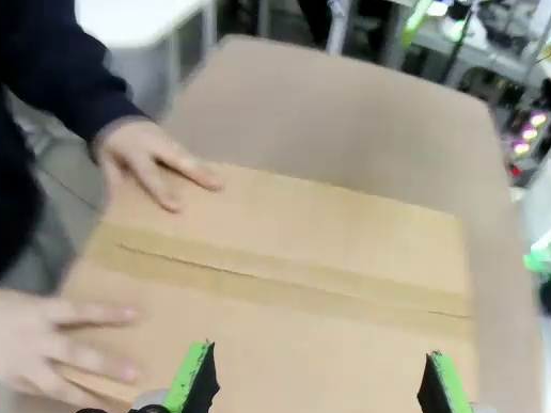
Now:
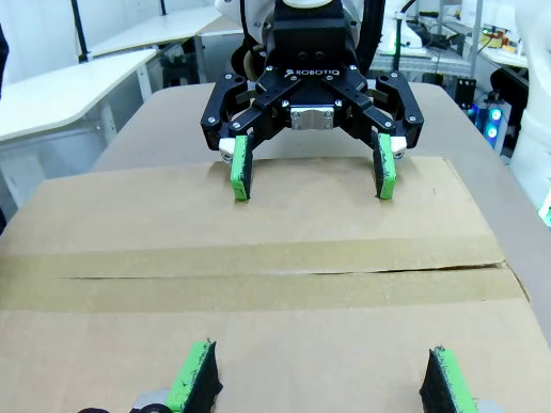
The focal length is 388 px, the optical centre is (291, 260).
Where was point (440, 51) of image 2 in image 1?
[501, 49]
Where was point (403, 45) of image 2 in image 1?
[467, 35]
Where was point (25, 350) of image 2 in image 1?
[152, 312]
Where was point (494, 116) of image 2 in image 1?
[534, 122]
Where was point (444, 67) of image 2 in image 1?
[500, 66]
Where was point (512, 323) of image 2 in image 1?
[455, 361]
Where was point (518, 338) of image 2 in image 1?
[455, 371]
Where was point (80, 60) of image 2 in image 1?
out of view
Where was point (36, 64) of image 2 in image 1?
out of view
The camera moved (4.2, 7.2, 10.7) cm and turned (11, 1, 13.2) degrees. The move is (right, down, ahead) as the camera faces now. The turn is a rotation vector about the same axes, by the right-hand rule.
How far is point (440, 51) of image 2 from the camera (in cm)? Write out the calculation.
Match in image 1: (501, 49)
Lens distortion: too large to triangulate
Depth: about 140.0 cm
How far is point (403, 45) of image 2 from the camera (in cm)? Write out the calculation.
Match in image 1: (467, 35)
Lens distortion: too large to triangulate
Depth: about 135.4 cm
